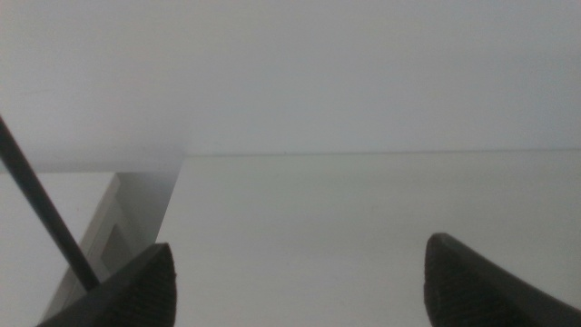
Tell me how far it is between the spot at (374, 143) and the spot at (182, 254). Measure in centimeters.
33.2 centimeters
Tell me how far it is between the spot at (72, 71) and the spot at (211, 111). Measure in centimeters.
20.2 centimeters
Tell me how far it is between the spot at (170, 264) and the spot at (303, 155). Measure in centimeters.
56.6 centimeters
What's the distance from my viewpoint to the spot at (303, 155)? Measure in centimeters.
67.5 centimeters
